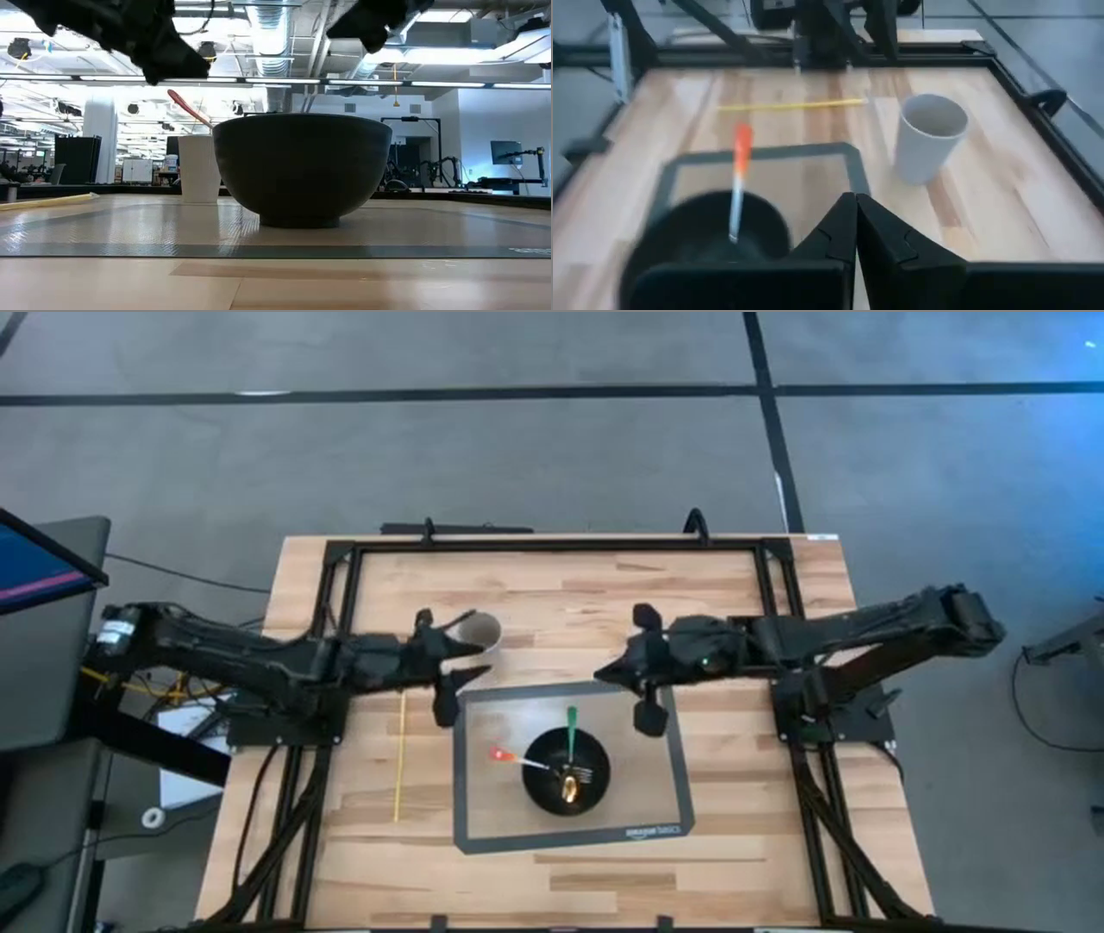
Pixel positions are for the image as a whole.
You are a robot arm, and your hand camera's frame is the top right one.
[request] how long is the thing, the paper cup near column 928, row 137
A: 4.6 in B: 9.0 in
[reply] A
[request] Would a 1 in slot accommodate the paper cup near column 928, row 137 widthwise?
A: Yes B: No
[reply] B
